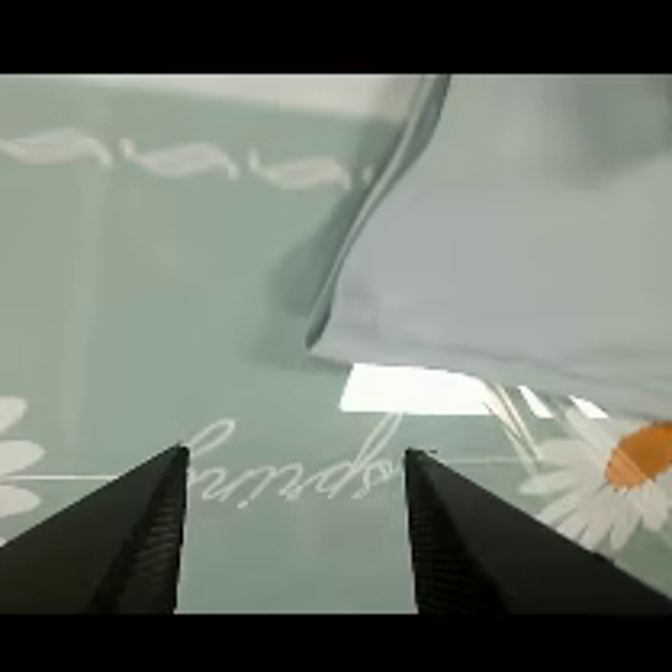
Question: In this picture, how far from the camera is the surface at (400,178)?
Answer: 24.7 centimeters, roughly.

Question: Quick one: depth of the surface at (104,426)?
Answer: Its depth is about 25.9 centimeters.

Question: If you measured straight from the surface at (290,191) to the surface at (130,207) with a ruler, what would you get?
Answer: They're about 4.9 centimeters apart.

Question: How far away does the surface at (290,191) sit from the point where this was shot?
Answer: The surface at (290,191) sits about 23.8 centimeters away.

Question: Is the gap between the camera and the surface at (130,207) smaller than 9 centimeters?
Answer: Nope.

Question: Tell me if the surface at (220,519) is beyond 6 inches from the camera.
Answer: Yep.

